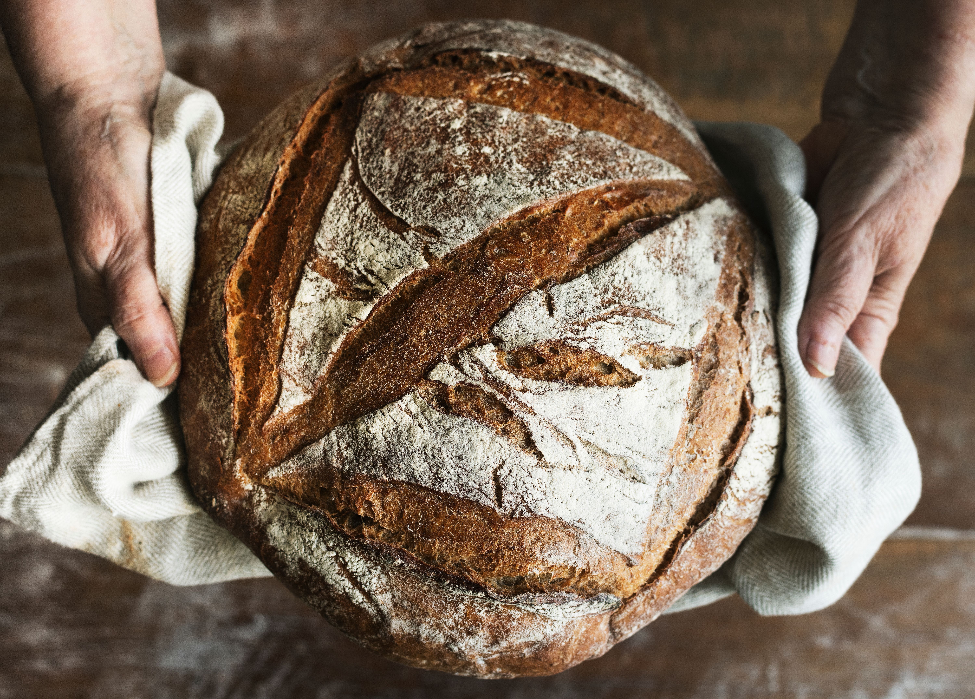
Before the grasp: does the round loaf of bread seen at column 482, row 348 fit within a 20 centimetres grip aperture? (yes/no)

No

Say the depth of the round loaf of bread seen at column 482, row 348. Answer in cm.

Depth: 35.5 centimetres.

